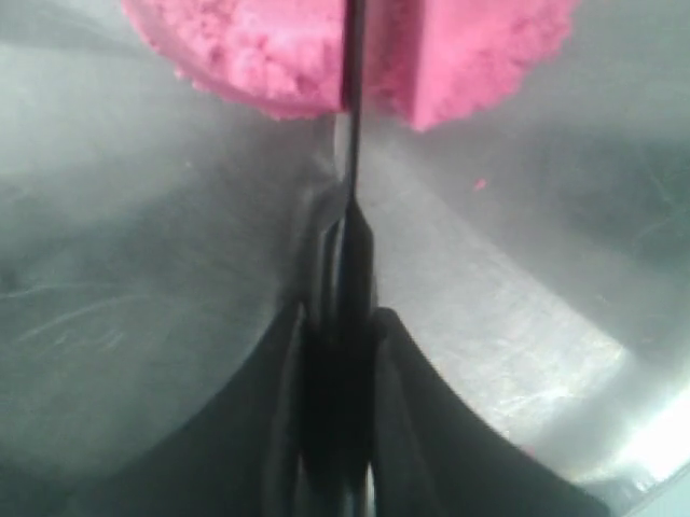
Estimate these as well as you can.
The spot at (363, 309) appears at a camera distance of 11.0 cm.
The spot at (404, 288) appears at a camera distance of 12.3 cm.
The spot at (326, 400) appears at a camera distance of 10.8 cm.
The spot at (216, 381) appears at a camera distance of 11.6 cm.
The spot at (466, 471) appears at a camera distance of 6.5 cm.
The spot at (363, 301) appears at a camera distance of 11.0 cm.
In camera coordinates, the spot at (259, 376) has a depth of 8.8 cm.
